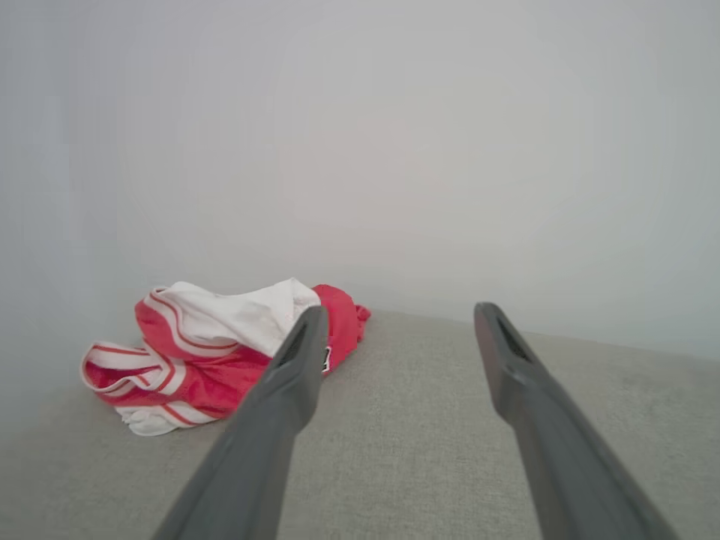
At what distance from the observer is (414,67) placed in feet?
1.637

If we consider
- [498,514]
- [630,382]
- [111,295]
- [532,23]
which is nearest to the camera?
[498,514]

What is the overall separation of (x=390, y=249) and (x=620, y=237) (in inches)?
15.25

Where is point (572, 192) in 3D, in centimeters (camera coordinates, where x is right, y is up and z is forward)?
(33.6, 12.3, 54.4)

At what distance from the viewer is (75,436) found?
31.8cm

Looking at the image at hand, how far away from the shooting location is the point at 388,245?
604 mm

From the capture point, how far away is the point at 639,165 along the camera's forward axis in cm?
51.7

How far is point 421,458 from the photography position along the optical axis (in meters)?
0.272

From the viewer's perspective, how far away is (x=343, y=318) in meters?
0.381

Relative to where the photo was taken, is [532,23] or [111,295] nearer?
[532,23]

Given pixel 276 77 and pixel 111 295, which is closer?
pixel 276 77

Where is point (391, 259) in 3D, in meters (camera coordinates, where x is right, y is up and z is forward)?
(0.052, 0.017, 0.614)

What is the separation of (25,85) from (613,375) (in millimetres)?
861

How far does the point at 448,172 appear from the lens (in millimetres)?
550

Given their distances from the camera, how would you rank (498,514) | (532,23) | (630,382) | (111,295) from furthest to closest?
(111,295)
(532,23)
(630,382)
(498,514)

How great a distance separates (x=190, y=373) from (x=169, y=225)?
0.401 metres

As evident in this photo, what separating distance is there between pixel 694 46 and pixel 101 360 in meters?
0.795

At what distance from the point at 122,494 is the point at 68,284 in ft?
1.801

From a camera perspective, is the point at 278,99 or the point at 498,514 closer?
the point at 498,514

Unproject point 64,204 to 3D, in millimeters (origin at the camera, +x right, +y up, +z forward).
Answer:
(-471, 106, 625)

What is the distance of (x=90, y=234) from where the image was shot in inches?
25.30

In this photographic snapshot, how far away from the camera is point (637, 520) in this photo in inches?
1.83

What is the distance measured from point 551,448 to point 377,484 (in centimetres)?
23.2
